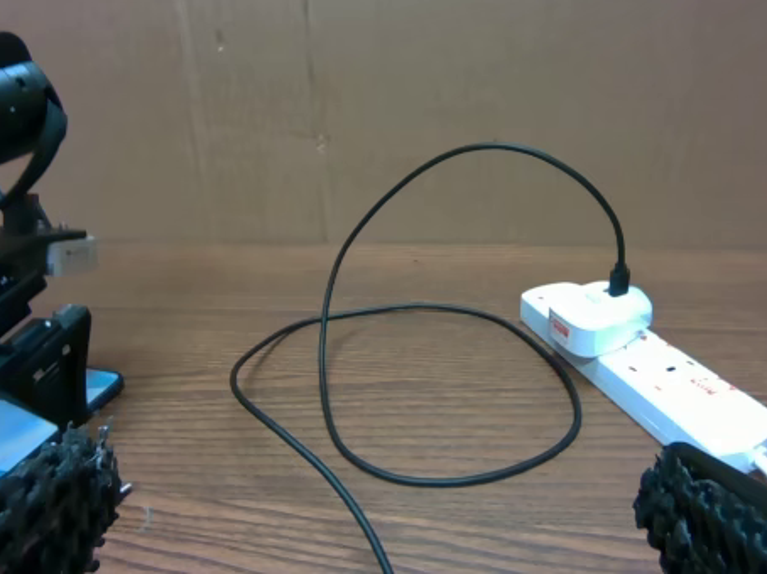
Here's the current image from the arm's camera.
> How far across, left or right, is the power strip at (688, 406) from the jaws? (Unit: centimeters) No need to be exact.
The sideways correction needed to align the end effector with the power strip at (688, 406) is 18 centimeters right.
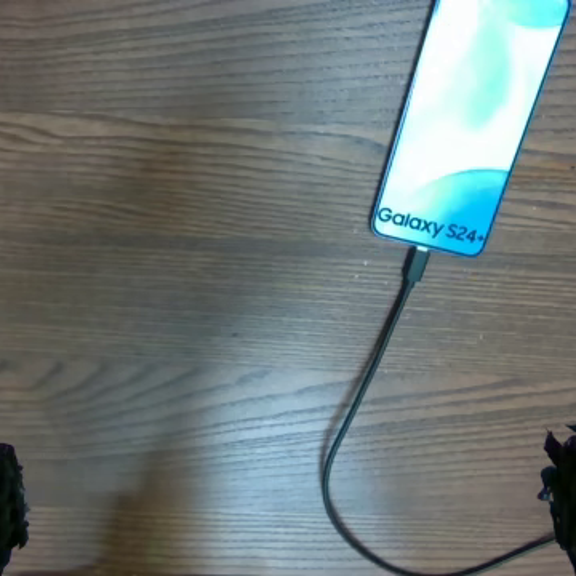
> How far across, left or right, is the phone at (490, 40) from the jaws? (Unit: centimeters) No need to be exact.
The sideways correction needed to align the end effector with the phone at (490, 40) is 12 centimeters right.
